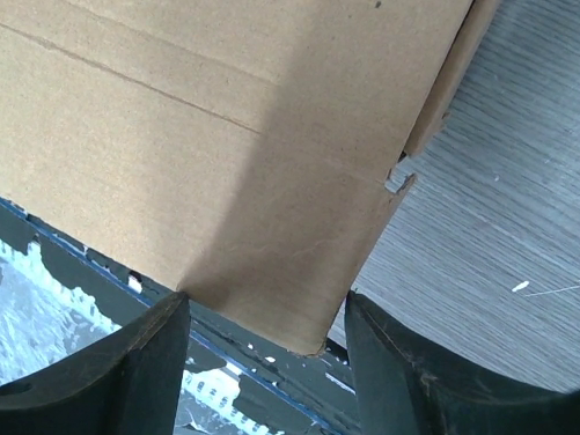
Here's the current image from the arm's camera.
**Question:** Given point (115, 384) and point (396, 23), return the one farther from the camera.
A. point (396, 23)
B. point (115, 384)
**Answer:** A

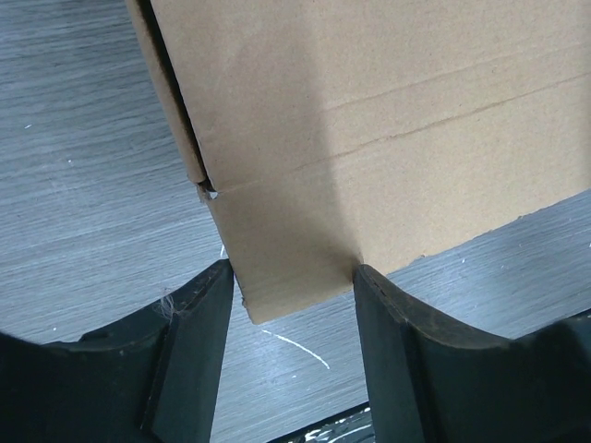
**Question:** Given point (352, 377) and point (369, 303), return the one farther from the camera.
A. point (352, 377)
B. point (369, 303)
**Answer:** A

